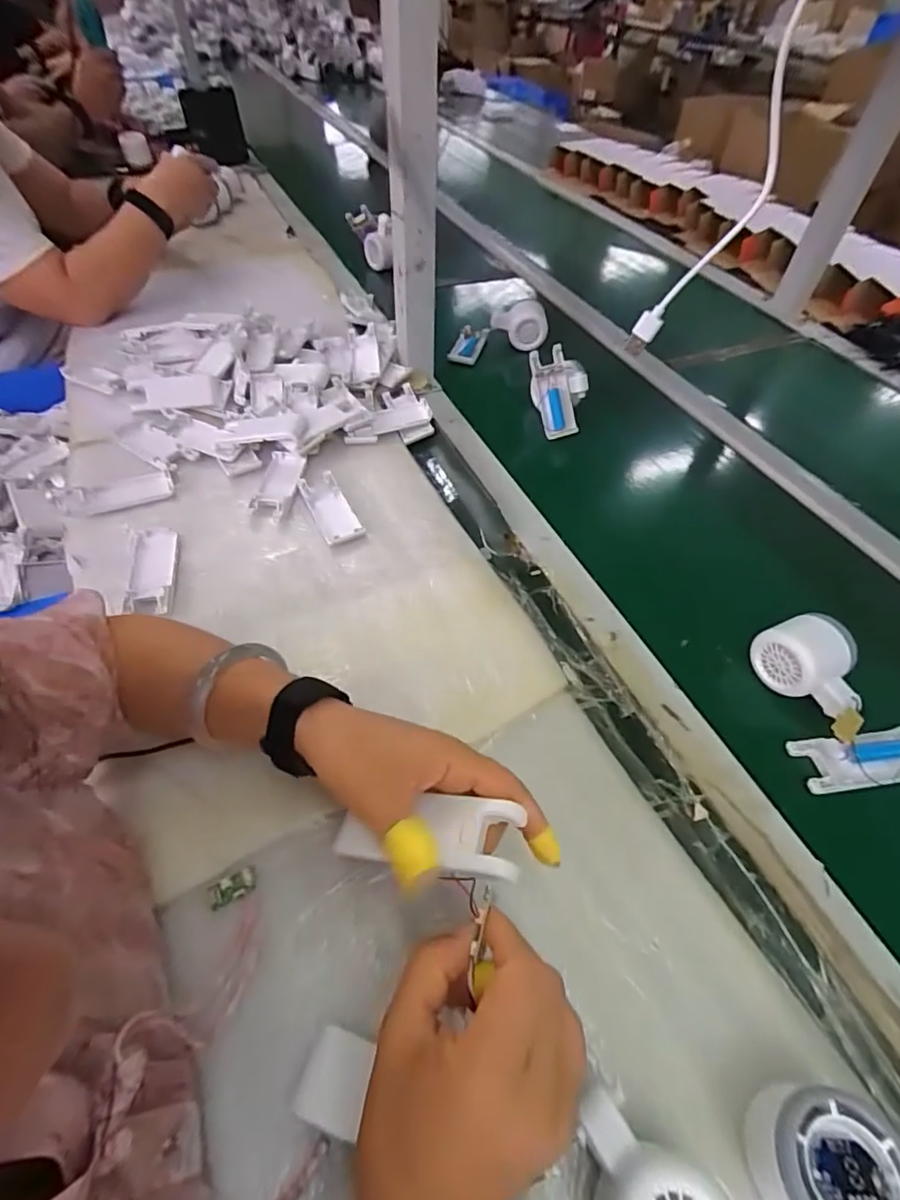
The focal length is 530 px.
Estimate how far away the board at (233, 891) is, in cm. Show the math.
Opposite edges: (210, 902), (256, 880)
True span ≈ 3.3 cm
Apparent span = √((256 - 210)² + (902 - 880)²) = 51 px
Distance = focal length · true span / apparent span = 530 · 3.3 / 51 = 34.3 cm
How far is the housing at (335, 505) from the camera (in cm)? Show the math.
Opposite edges: (303, 479), (343, 544)
True span ≈ 8.0 cm
Apparent span = √((343 - 303)² + (544 - 479)²) = 76 px
Distance = focal length · true span / apparent span = 530 · 8.0 / 76 = 55.8 cm
